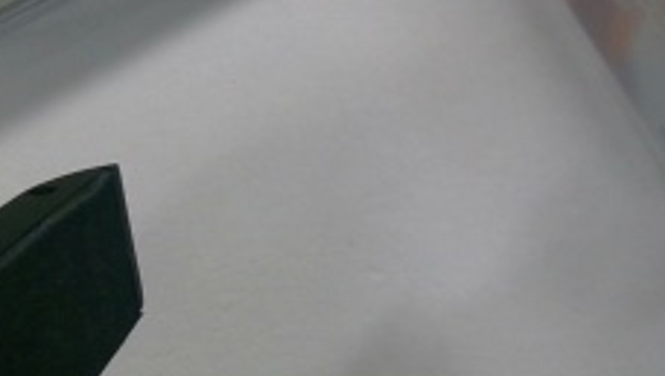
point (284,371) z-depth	15 cm
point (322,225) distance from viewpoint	16 cm
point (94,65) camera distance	20 cm
